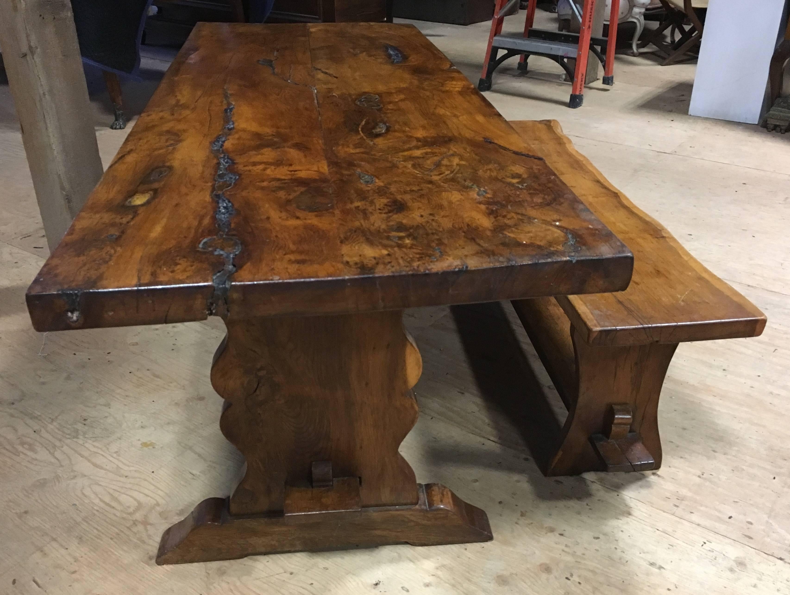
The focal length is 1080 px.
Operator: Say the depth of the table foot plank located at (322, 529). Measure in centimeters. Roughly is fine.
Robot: 253 cm
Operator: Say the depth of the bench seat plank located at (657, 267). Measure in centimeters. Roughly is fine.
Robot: 267 cm
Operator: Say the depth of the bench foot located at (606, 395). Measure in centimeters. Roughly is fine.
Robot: 265 cm
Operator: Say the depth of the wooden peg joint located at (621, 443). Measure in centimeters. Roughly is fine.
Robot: 266 cm
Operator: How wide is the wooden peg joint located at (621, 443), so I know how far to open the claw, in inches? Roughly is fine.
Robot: 5 in
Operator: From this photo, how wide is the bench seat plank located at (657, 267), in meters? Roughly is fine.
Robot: 0.31 m
